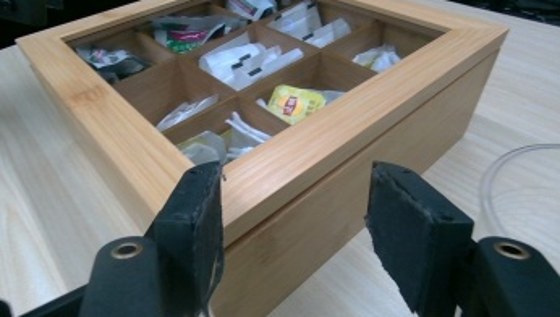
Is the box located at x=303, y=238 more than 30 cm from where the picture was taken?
No
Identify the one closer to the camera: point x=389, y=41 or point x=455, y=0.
Point x=389, y=41
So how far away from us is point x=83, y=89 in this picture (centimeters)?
~18.4 cm
